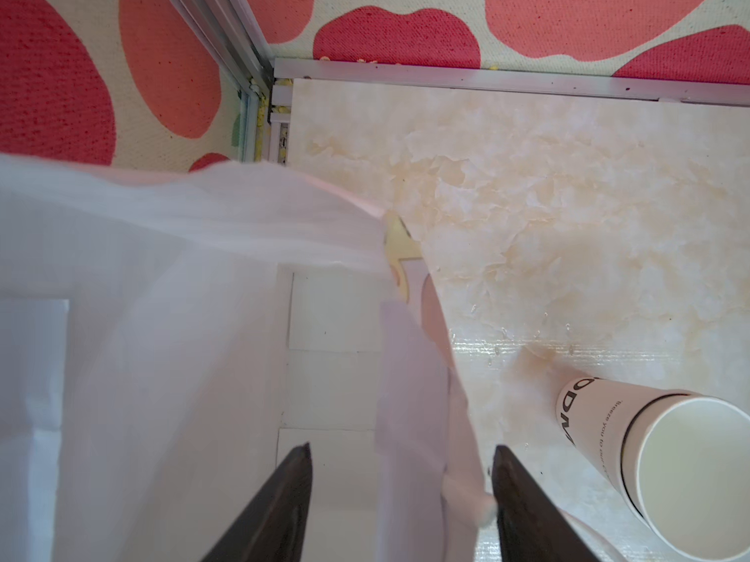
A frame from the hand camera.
left or right the white paper cup at (701, 466): right
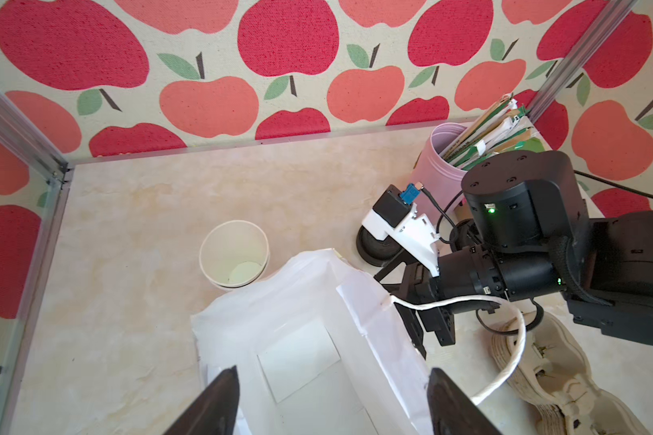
left or right the white cup at (235, 246): left
